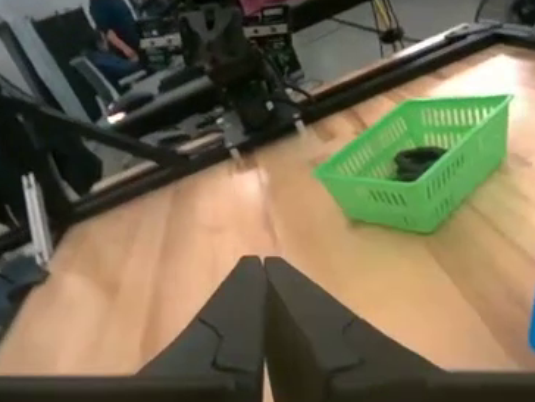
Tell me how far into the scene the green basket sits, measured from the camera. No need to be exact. The camera is 36 cm from the green basket.
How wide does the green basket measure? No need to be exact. It measures about 17 cm.
